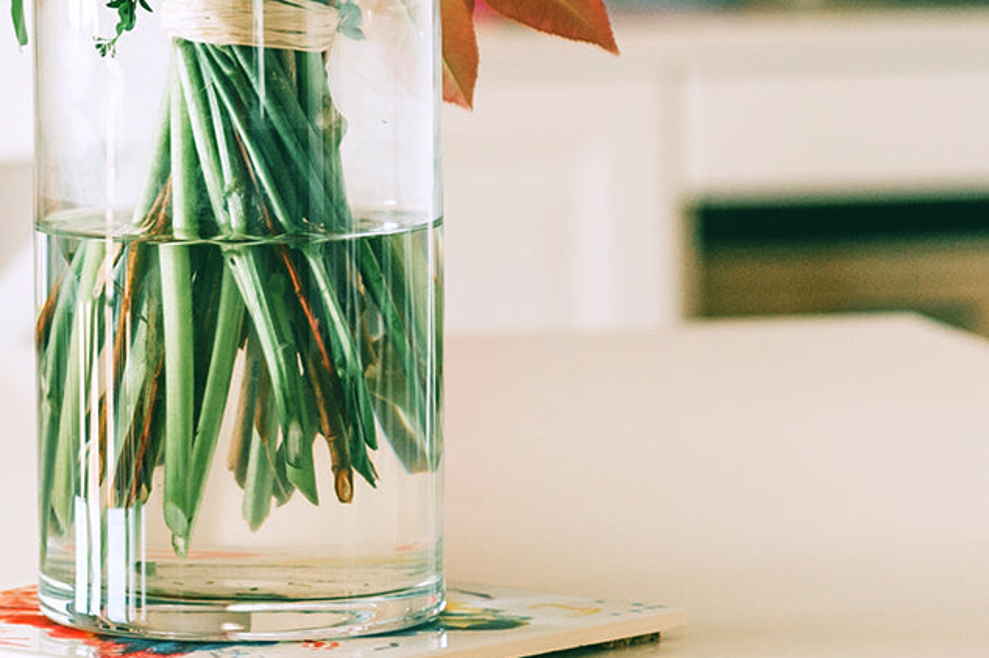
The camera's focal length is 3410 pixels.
Q1. How far from the camera would you say the glass vase at column 241, row 261 is, in millimetres?
A1. The depth at the glass vase at column 241, row 261 is 917 mm.

Q2. what depth is the spot at column 80, row 162 at
Give it in millimetres.
A2. In this image, the depth of the spot at column 80, row 162 is roughly 934 mm.

Q3. Now find how far the glass vase at column 241, row 261 is from the raffia twine tie at column 250, row 19. Give it in millimetres.
A3. The glass vase at column 241, row 261 lies at a distance from the raffia twine tie at column 250, row 19 of about 66 mm.

Q4. Give the 3D distance separating the spot at column 175, row 297 and the spot at column 323, row 201. Give it in millimetres.
A4. Measured in 3D, the distance from the spot at column 175, row 297 to the spot at column 323, row 201 is 47 mm.

Q5. Say the depth of the raffia twine tie. Give it in millimetres.
A5. The picture puts the raffia twine tie at a depth of 909 mm.

Q6. distance from camera to the spot at column 323, row 201, in millimetres?
A6. The camera sees the spot at column 323, row 201 at a depth of 917 mm.

Q7. Checking: how far is the spot at column 170, row 5 from my camera right now, in millimetres?
A7. The camera is separated from the spot at column 170, row 5 by 915 mm.

